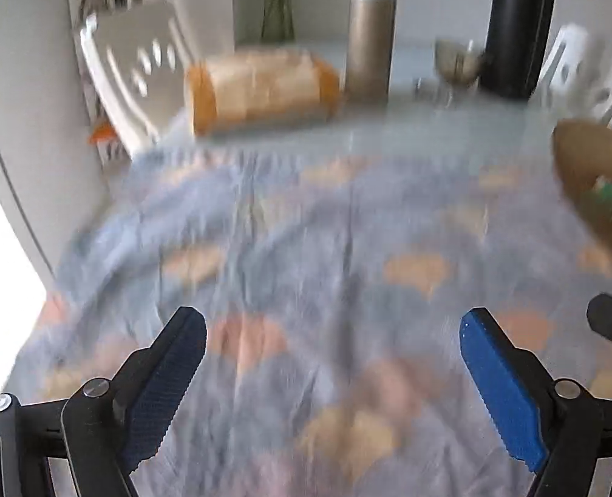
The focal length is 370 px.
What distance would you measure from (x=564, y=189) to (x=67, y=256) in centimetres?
46.6

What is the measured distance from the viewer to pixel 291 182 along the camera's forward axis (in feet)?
1.193

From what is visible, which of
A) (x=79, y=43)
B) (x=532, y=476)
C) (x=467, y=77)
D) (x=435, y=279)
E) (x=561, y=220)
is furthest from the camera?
(x=79, y=43)

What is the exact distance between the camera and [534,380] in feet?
0.232

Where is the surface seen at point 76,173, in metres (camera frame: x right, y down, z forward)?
(-0.733, -0.218, 1.005)

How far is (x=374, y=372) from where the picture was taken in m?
0.216

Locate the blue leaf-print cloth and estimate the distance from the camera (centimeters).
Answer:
(309,243), 29.9 centimeters

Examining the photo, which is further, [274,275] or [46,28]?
[46,28]

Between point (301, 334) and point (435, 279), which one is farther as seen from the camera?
point (435, 279)

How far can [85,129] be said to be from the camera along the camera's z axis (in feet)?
3.302

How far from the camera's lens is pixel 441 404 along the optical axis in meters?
0.197

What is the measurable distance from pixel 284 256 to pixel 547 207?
28.1cm

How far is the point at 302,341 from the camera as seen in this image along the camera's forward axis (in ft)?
0.763

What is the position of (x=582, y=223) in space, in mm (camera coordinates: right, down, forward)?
(291, -19, 316)

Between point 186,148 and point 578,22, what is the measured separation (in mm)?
1248

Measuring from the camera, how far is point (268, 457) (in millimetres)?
176

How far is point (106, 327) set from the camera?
0.766ft

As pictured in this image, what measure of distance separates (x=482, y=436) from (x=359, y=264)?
15.5 centimetres
